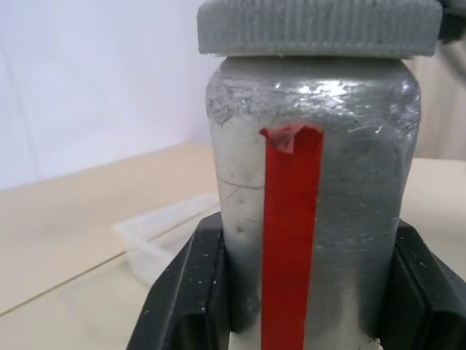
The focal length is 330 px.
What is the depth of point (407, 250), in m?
0.07
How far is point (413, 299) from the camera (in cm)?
6.2
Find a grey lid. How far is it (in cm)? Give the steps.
Position in the image: (350, 28)
Edges: (198, 29), (439, 29)
Span in pixels = 439 - 198 = 241 px
Real span ≈ 4.4 cm
Distance from the camera = focal length · real span / span in pixels = 330 · 4.4 / 241 = 6.0 cm
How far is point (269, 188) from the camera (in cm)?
6.1
